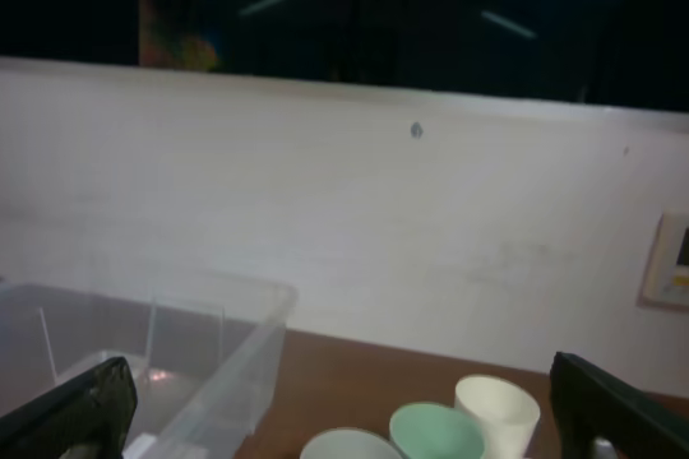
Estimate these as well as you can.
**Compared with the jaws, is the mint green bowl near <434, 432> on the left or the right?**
right

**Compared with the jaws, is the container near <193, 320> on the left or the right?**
left

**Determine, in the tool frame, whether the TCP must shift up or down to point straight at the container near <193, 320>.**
down

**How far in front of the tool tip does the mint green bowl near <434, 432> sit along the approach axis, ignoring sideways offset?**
18.6 cm

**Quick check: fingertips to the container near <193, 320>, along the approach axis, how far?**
33.7 cm

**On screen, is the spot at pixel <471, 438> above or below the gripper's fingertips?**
below

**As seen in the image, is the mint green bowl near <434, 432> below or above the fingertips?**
below

